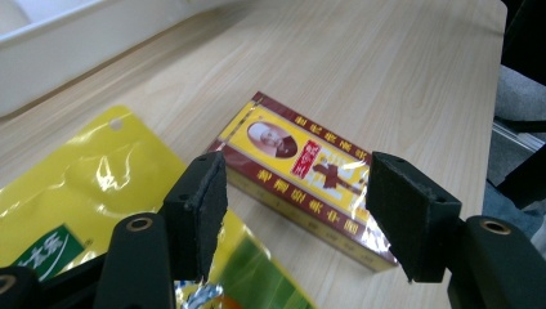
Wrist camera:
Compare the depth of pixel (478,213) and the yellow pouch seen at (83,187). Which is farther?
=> Pixel (478,213) lies farther out.
